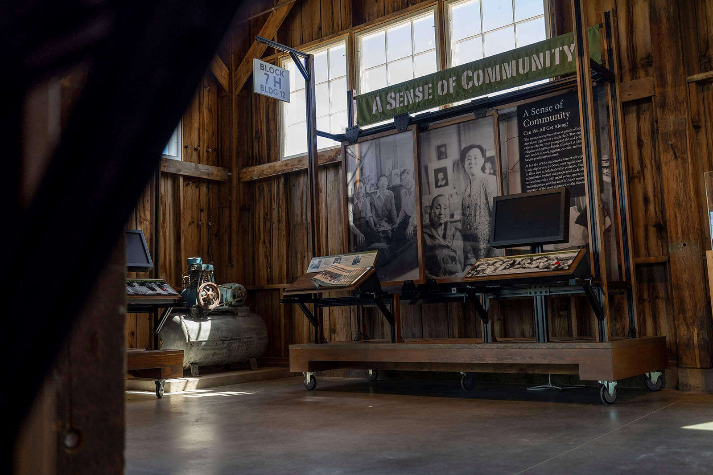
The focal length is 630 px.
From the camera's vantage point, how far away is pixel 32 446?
728 mm

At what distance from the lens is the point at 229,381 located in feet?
22.9

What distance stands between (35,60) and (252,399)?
5.21 metres

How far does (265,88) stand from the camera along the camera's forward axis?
6.63m

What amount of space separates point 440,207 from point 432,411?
2.58 meters

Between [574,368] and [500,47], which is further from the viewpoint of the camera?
[500,47]

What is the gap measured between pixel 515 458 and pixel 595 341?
2.17 m

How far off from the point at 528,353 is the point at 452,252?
1802mm

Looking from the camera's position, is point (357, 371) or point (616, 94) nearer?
point (616, 94)

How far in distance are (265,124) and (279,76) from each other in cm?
189

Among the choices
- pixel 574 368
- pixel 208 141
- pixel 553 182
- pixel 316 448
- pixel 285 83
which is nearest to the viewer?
pixel 316 448

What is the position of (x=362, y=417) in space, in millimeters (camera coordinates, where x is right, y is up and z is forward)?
(39, -1217, 4264)

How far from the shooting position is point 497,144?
238 inches

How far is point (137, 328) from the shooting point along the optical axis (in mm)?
7710

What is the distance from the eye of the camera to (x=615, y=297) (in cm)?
560

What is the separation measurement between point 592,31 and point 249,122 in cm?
491

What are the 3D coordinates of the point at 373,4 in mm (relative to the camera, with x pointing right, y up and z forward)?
(211, 2824, 7648)

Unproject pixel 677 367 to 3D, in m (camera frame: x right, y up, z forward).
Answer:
(2.64, -1.08, 5.20)

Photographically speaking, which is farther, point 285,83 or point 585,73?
point 285,83

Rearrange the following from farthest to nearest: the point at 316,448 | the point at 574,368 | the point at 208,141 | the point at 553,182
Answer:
the point at 208,141, the point at 553,182, the point at 574,368, the point at 316,448

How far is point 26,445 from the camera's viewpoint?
0.72m

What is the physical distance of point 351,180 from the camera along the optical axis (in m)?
7.11

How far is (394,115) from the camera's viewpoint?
21.6ft
